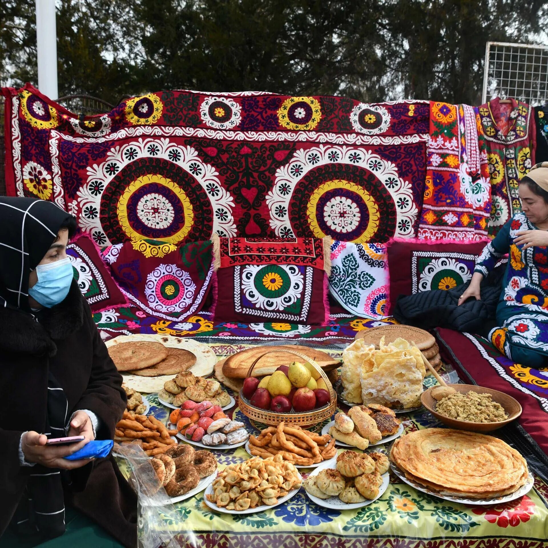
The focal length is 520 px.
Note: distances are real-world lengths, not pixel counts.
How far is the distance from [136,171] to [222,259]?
117 cm

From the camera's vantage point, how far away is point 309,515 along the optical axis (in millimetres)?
1766

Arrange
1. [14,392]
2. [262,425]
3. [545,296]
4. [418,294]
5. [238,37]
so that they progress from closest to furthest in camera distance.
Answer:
[14,392] < [262,425] < [545,296] < [418,294] < [238,37]

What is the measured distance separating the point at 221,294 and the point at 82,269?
1.06m

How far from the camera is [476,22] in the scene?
6.77 metres

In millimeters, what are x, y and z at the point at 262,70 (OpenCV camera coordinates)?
(-147, -2579, 6660)

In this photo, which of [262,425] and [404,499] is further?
[262,425]

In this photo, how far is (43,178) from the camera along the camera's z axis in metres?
4.44

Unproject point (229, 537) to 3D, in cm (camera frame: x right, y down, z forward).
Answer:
(-15, 86, 171)

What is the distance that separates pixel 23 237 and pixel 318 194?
3291 millimetres

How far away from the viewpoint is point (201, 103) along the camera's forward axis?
15.0 ft

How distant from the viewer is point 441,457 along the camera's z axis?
199 cm

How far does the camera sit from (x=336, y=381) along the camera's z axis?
8.98ft

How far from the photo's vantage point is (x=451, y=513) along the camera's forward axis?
5.84 feet

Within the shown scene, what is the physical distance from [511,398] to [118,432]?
1696 mm

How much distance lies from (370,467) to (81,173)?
11.9ft

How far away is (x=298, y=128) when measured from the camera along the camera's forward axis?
4625mm

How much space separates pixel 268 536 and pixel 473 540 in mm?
684

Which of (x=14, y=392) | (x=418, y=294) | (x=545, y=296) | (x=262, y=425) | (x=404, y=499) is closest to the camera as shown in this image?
(x=14, y=392)

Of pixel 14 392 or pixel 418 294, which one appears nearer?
pixel 14 392

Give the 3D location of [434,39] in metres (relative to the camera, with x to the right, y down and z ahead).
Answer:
(2.09, -3.04, 6.82)

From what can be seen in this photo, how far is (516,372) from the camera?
2879mm

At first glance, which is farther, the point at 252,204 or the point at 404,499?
the point at 252,204
